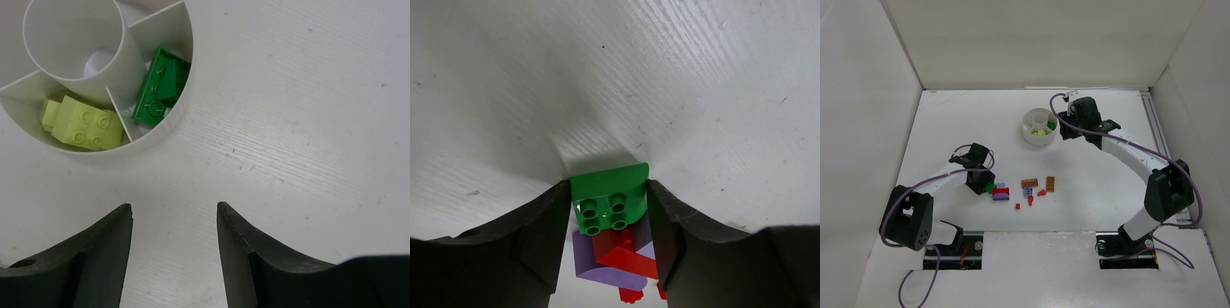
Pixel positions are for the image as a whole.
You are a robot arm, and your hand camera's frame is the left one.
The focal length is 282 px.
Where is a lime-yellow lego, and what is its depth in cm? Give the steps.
Position in the image: (83, 122)
Edge pixels: (41, 111), (121, 138)
Size in the image = sqrt((121 - 41)**2 + (138 - 111)**2) = 84 px
Actual size ~ 6.3 cm
Depth = focal length * actual size / size in the image = 282 * 6.3 / 84 = 21.1 cm
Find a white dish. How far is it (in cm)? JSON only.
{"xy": [132, 146], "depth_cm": 19.3}
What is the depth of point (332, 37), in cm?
27.9
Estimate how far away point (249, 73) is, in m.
0.281
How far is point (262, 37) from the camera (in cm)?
28.0
